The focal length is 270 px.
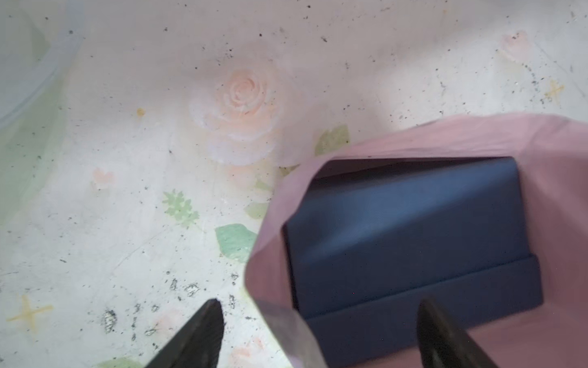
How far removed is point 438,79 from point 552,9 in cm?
15.5

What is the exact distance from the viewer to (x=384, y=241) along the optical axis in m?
0.132

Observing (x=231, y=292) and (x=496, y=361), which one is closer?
(x=496, y=361)

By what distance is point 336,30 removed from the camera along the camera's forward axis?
24.6cm

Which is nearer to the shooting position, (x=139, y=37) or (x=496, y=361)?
(x=496, y=361)

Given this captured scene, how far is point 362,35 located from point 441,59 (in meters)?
0.085

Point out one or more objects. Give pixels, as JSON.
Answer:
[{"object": "raised paper", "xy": [575, 160]}]

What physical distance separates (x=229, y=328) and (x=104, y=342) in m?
0.102

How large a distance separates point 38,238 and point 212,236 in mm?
136

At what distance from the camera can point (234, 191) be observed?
257 mm

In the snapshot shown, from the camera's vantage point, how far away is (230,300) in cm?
26.8

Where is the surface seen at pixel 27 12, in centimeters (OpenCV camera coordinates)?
(-21.2, -12.9, 23.3)

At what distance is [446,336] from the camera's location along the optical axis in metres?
0.074

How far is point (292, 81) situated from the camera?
0.249 m

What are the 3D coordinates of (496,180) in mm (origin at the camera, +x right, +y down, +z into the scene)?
(108, -2, 136)

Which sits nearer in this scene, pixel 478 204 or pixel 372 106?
pixel 478 204

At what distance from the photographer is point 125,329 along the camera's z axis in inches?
10.44

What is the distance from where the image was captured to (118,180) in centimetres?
25.1
